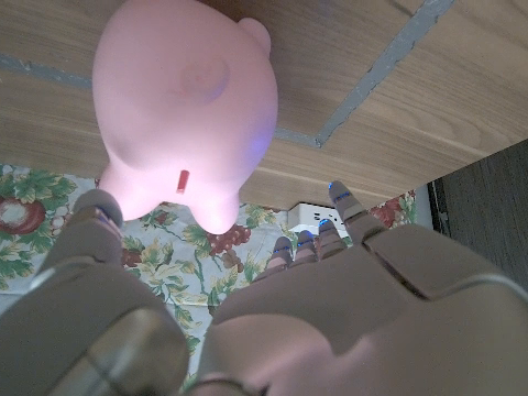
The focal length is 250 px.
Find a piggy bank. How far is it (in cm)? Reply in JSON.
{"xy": [184, 110], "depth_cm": 12.5}
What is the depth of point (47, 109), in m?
0.28
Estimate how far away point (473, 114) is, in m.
0.25
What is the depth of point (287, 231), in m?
0.56
